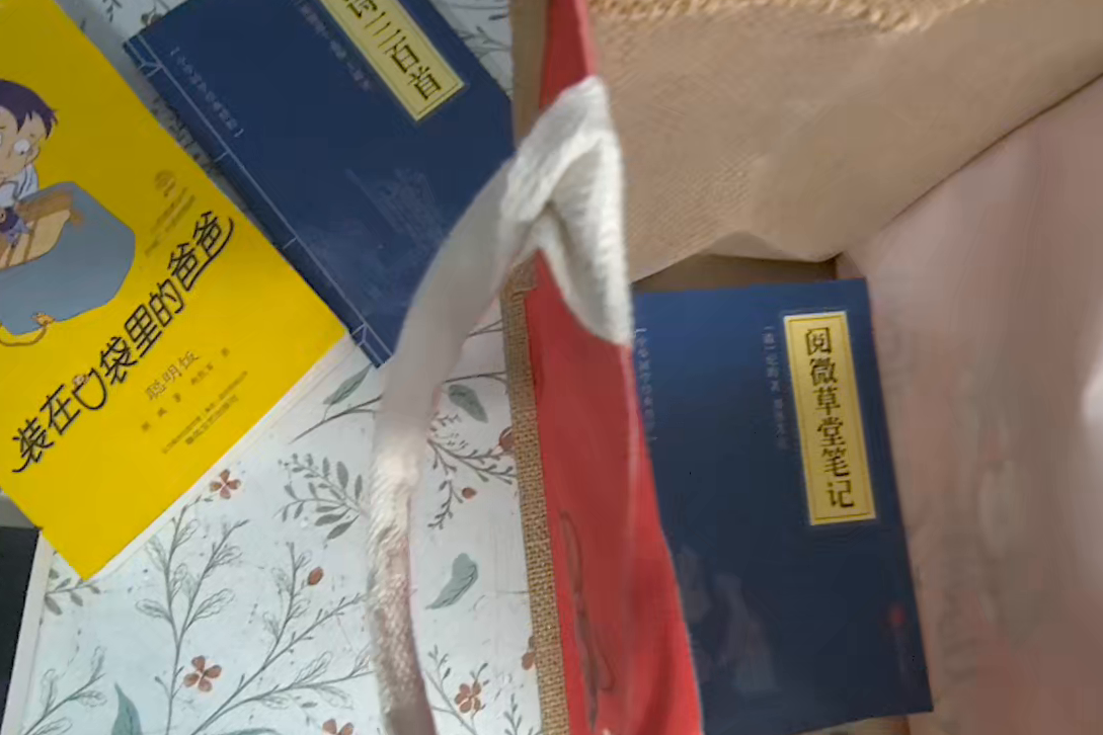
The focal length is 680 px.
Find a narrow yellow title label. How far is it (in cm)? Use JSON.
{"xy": [820, 334], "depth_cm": 30.6}
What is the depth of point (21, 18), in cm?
30.2
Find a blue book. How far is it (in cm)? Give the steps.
Position in the image: (347, 115)
Edges: (246, 209), (459, 37)
Size in the image = √((459 - 246)² + (209 - 37)²) = 274 px
Physical size ≈ 13.0 cm
Depth = focal length × physical size / size in the image = 680 × 13.0 / 274 = 32.3 cm
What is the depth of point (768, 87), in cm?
16.6
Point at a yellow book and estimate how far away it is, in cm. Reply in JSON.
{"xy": [97, 322], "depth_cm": 29.2}
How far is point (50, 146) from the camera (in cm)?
29.8
